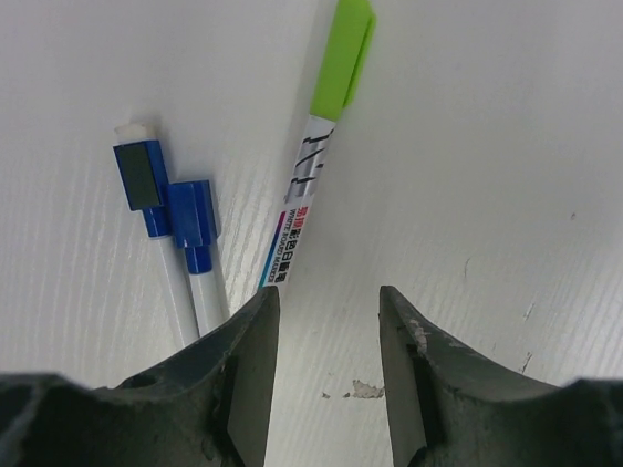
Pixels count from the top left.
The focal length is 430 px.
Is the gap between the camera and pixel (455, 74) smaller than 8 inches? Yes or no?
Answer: Yes.
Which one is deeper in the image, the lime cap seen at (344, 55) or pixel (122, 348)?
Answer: Pixel (122, 348).
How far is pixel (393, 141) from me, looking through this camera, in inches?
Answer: About 6.1 inches.
